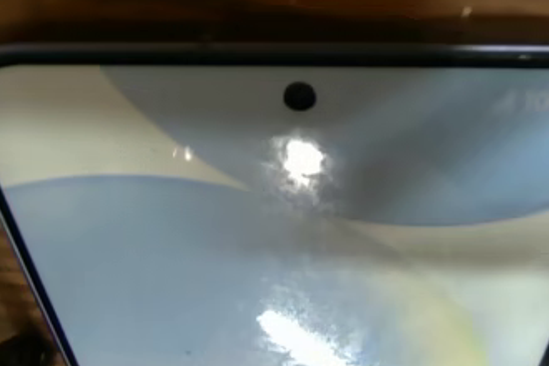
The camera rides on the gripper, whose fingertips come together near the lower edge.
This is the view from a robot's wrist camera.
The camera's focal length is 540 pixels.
Operator: How far do the arm's fingertips sit from the phone?
Robot: 1.6 in.
